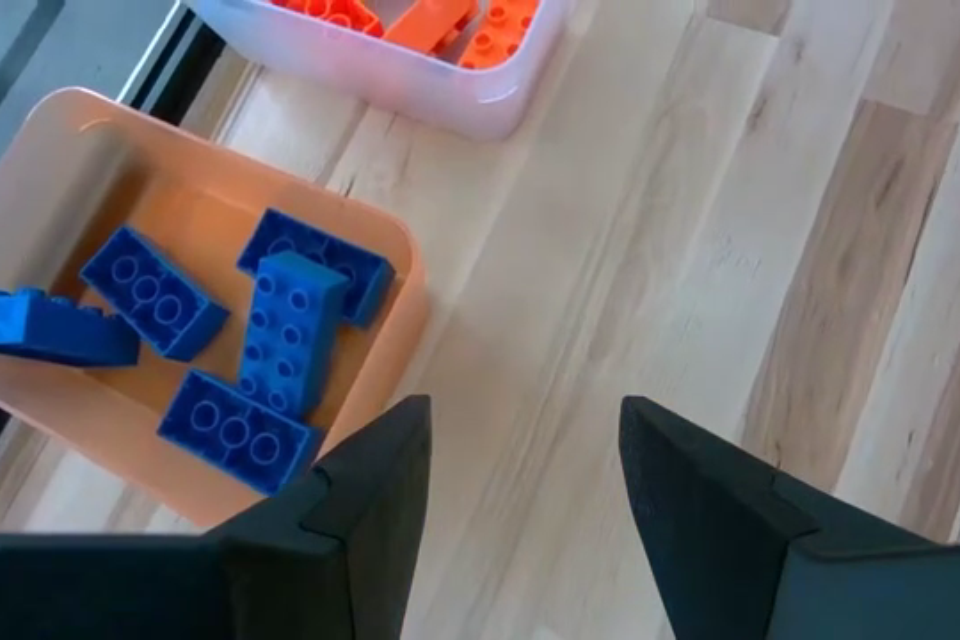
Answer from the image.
<question>1 cm of clearance, enough for the blue block near <152, 294>?</question>
<answer>No</answer>
<question>From the blue studded plastic brick near <283, 233>, how far is the blue block near <152, 294>?</question>
<answer>Around 7.0 cm</answer>
<question>wondering how long the blue block near <152, 294> is</question>
<answer>Around 6.8 cm</answer>
